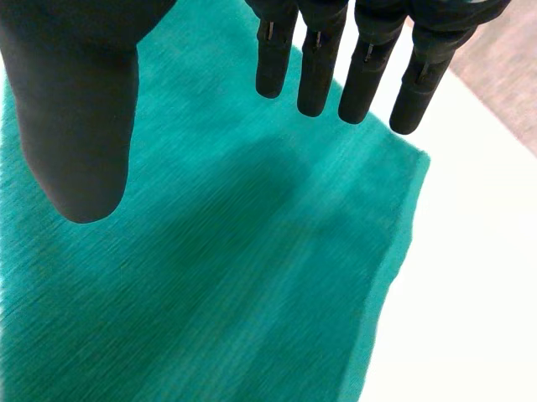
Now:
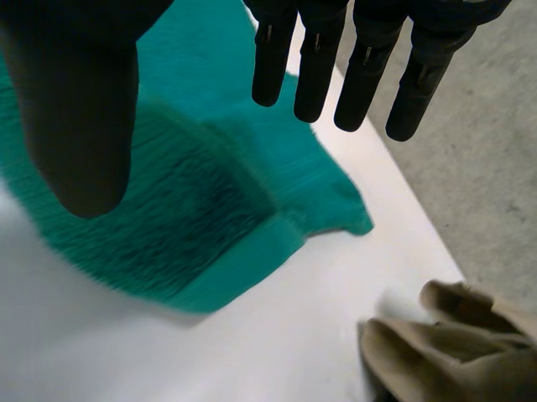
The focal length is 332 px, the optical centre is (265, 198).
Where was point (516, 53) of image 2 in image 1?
out of view
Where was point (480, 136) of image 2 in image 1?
out of view
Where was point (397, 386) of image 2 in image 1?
out of view
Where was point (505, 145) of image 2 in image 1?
out of view
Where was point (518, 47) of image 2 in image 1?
out of view
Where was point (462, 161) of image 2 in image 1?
out of view
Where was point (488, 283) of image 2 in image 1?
out of view
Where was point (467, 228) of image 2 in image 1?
out of view
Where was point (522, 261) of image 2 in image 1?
out of view
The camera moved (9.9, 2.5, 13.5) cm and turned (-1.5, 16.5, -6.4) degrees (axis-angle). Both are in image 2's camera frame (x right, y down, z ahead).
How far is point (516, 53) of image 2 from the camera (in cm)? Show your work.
Same point in image 1: out of view, so can't triangulate
Depth by eye ≈ 43.7 cm
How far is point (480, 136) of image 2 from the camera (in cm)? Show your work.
Same point in image 1: out of view, so can't triangulate
Depth by eye ≈ 47.7 cm
